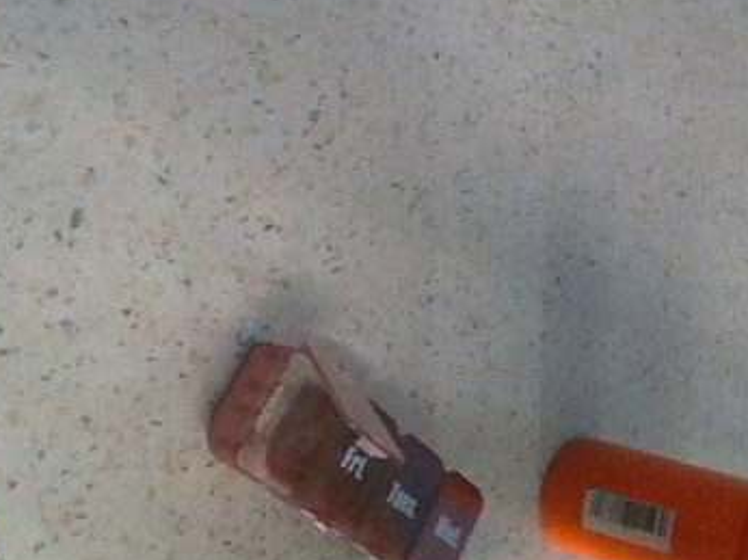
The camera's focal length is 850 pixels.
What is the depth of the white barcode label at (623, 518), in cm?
35.5
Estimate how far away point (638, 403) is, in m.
0.434
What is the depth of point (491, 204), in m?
0.338
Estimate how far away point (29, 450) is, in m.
0.213
